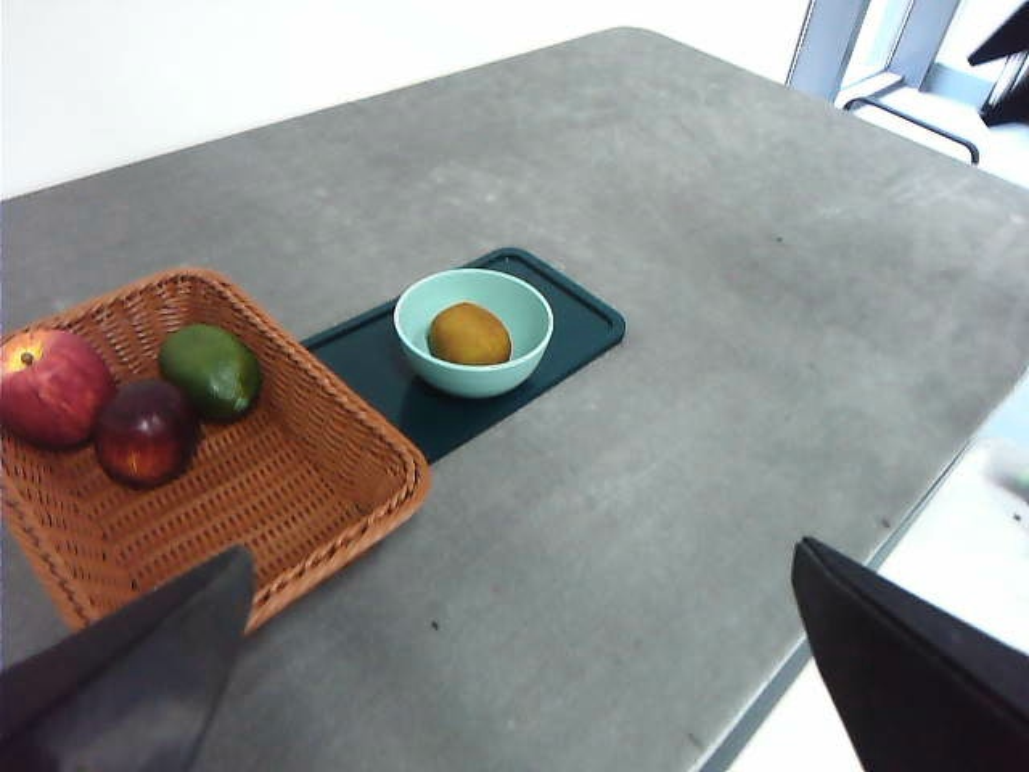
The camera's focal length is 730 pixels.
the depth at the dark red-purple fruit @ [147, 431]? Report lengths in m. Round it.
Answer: around 0.45 m
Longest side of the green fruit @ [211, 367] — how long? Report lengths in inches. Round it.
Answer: around 3 in
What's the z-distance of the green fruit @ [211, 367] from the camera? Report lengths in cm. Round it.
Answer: around 49 cm
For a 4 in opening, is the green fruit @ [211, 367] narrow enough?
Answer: yep
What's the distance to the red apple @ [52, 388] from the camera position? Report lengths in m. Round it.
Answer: around 0.45 m
